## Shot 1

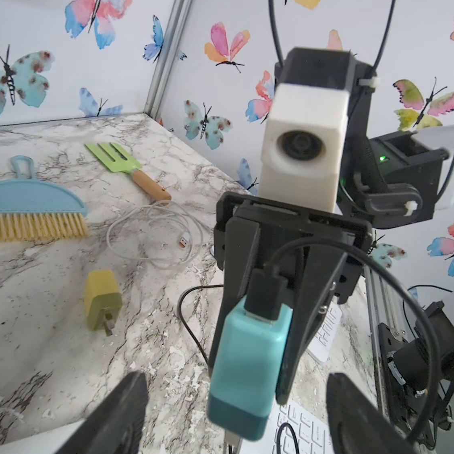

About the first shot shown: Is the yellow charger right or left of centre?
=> left
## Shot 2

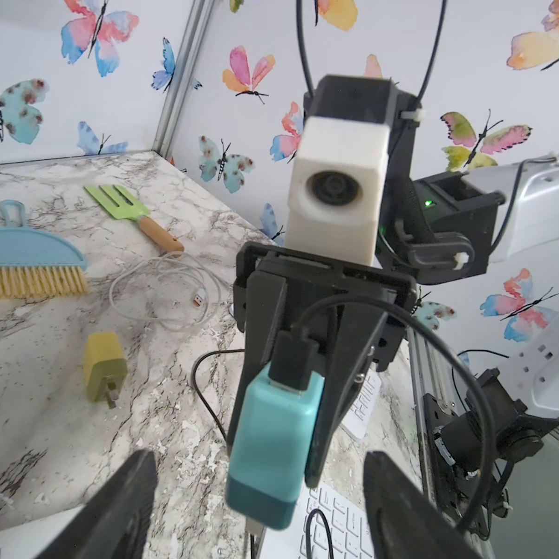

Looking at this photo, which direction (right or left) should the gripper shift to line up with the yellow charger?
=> left
